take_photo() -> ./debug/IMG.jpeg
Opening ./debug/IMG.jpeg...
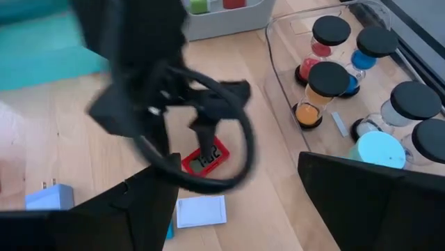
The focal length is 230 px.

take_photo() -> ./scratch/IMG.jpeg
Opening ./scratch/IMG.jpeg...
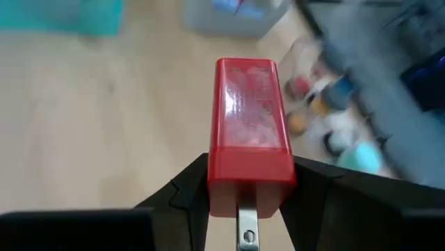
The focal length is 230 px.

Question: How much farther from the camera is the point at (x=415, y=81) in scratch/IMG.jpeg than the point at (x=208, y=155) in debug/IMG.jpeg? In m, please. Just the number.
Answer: 2.005

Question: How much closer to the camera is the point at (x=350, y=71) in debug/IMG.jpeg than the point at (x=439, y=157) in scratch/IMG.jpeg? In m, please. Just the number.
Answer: 1.751

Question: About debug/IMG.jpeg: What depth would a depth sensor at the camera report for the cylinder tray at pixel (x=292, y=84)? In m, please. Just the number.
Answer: 0.375

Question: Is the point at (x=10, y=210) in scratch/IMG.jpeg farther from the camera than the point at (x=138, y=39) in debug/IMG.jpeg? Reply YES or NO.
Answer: YES

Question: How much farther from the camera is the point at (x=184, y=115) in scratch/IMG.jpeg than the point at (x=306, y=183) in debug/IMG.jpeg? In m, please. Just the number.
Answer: 0.243

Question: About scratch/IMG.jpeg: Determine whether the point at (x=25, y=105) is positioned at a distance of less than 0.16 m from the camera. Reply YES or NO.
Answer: NO

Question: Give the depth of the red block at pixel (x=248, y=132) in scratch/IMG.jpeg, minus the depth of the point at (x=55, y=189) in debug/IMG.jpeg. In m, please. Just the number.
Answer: -0.211

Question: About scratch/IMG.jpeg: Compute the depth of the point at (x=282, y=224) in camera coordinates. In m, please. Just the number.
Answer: 0.333

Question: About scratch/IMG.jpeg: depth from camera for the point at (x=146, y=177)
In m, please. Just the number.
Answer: 0.288

